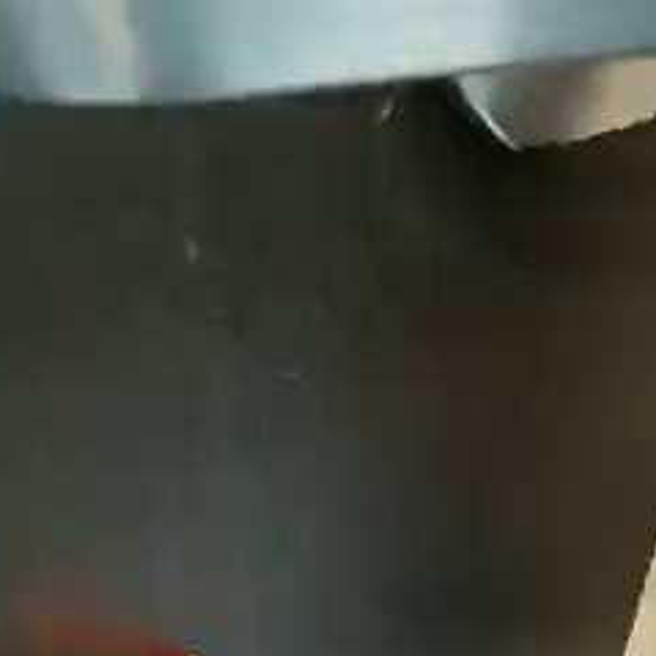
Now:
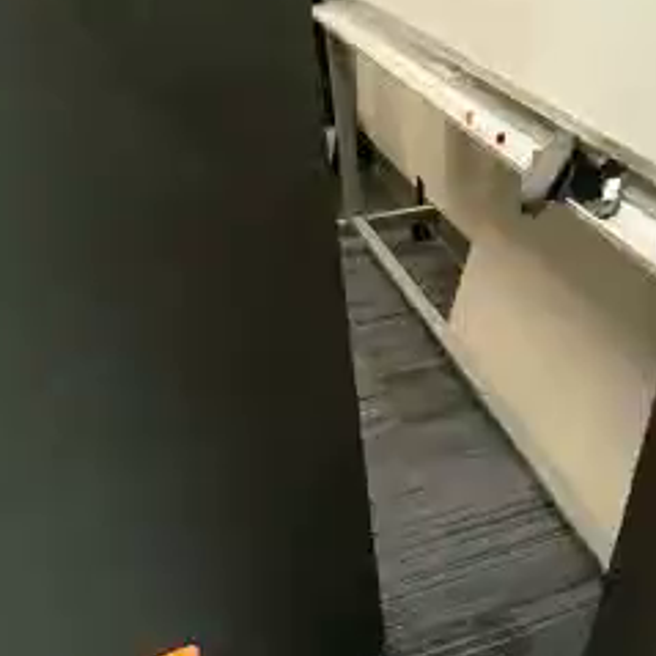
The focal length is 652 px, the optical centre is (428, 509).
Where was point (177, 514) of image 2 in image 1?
out of view
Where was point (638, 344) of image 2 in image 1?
out of view
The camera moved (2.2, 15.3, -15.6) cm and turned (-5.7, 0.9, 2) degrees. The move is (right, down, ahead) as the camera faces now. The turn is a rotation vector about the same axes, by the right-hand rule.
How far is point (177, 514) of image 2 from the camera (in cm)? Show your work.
In image 1: out of view, so can't triangulate
Depth by eye ≈ 63.1 cm
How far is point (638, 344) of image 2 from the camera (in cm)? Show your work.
In image 1: out of view, so can't triangulate
Depth by eye ≈ 104.5 cm
